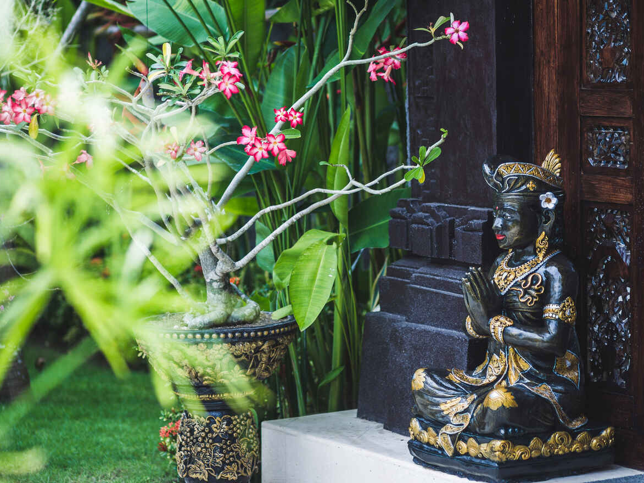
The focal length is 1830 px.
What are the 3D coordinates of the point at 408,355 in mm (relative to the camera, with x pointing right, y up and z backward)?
(329, -437, -7013)

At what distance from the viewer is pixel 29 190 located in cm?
871

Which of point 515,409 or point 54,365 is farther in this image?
point 54,365

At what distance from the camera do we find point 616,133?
623 cm

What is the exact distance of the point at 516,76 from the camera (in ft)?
21.6

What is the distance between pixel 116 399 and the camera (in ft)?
36.9

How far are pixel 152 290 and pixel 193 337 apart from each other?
6.43ft

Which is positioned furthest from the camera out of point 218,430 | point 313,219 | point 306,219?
point 313,219

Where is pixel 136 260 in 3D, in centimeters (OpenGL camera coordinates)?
(-98, -10, -968)

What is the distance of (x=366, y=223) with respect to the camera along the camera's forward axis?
791 cm

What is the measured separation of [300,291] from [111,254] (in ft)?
18.8

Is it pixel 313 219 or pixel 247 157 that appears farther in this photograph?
pixel 313 219

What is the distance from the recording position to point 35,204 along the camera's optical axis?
29.6 feet

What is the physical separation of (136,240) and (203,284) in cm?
467

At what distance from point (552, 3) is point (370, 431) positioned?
1833mm

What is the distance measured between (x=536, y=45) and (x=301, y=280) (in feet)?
3.98

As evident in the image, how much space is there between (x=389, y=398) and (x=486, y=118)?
4.04 feet

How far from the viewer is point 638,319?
6.14 meters

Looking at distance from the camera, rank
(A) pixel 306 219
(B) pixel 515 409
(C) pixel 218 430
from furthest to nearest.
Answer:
(A) pixel 306 219, (C) pixel 218 430, (B) pixel 515 409

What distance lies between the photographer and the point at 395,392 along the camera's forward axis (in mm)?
7126

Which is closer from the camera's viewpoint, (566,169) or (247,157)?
(566,169)

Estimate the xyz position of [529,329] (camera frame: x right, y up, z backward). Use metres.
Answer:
(0.66, -0.28, -5.80)

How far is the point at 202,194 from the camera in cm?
680
